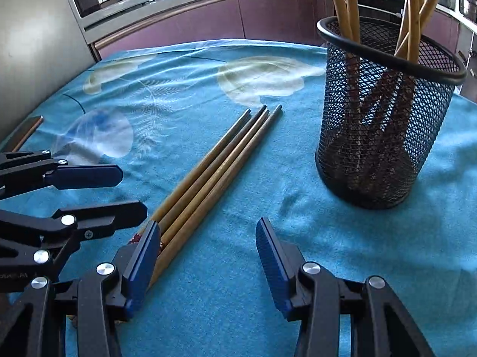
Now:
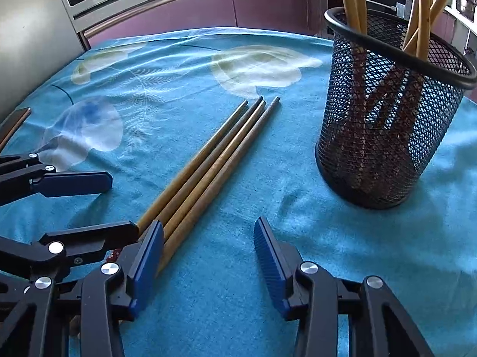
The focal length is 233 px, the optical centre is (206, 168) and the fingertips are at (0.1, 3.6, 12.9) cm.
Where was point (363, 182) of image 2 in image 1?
[361, 183]
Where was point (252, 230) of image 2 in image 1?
[253, 229]
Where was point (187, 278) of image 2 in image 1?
[190, 274]
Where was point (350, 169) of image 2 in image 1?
[347, 170]
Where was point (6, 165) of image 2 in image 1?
[20, 159]
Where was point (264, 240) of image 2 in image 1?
[265, 238]
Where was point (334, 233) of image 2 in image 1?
[332, 232]
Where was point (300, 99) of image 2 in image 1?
[302, 106]
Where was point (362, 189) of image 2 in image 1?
[360, 190]
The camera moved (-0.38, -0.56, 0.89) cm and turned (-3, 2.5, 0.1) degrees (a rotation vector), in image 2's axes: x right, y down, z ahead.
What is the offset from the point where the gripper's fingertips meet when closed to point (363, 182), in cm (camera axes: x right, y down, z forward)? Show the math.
Same point in image 1: (361, 183)
Lens distortion: too large to triangulate
Depth ≈ 11.1 cm
Right of the camera ≈ 9.1 cm
Down from the camera ≈ 0.8 cm
From the fingertips = (right, down, depth) - fingertips = (9.1, 0.8, 11.1) - (0.1, 3.6, 12.9) = (9.0, -2.8, -1.8) cm
If I closed now, would that point be between the fingertips? no
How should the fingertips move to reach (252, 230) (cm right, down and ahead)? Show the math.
Same point in image 1: (253, 229)
Lens distortion: small
Corrected for the turn = (253, 229) rotated by (3, -2.5, -0.1) degrees = (242, 216)
Shift in y = 216 - 230 = -14 px
Pixels from centre = 216 - 168 = 48 px
Depth = (focal length · move down - pixels from centre · move ahead) / shift = (233 · (-0.56) - 48 · 0.89) / (-14) = (-130.48 - 42.72) / (-14) = -173.2 / (-14) = 12.4 cm
Right of the camera ≈ 2.6 cm
Down from the camera ≈ 3.5 cm
From the fingertips = (right, down, depth) - fingertips = (2.6, 3.5, 12.4) - (0.1, 3.6, 12.9) = (2.5, -0.1, -0.5) cm
If I closed now, would that point be between the fingertips? maybe
